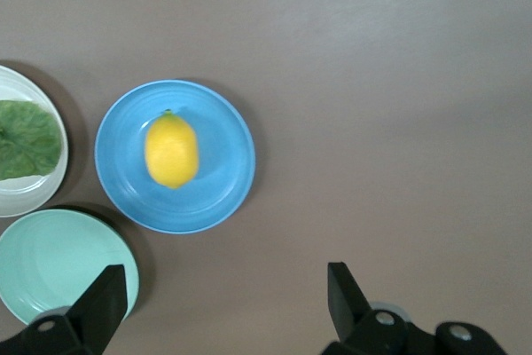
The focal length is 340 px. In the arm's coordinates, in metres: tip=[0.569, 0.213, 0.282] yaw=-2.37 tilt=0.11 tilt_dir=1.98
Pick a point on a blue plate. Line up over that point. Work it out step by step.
Blue plate: pixel (193, 208)
Going straight down, the gripper lands at: (247, 145)
Error right in the image ≈ -0.073 m
Error up in the image ≈ -0.087 m
Image right, in the arm's axes = (cos(yaw), sin(yaw)) = (cos(-2.37), sin(-2.37)) = (-0.717, -0.697)
Image up, in the arm's axes = (-sin(yaw), cos(yaw)) = (0.697, -0.717)
Move = error right × image right + error up × image up = -0.073 × (-0.717, -0.697) + (-0.087) × (0.697, -0.717) = (-0.008, 0.113) m
Target = tip + move = (0.569, 0.213) + (-0.008, 0.113) = (0.561, 0.326) m
Distance to move = √((-0.008)² + 0.113²) = 0.113 m
Lined up before the move (within 0.02 m)? 0.113 ≥ 0.02, so no
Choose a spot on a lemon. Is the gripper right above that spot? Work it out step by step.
Lemon: pixel (170, 146)
Going straight down, the gripper lands at: (247, 145)
Error right in the image ≈ -0.084 m
Error up in the image ≈ 0.009 m
Image right, in the arm's axes = (cos(yaw), sin(yaw)) = (cos(-2.37), sin(-2.37)) = (-0.717, -0.697)
Image up, in the arm's axes = (-sin(yaw), cos(yaw)) = (0.697, -0.717)
Move = error right × image right + error up × image up = -0.084 × (-0.717, -0.697) + 0.009 × (0.697, -0.717) = (0.067, 0.052) m
Target = tip + move = (0.569, 0.213) + (0.067, 0.052) = (0.636, 0.265) m
Distance to move = √(0.067² + 0.052²) = 0.085 m
Lined up (within 0.02 m)? 0.085 ≥ 0.02, so no
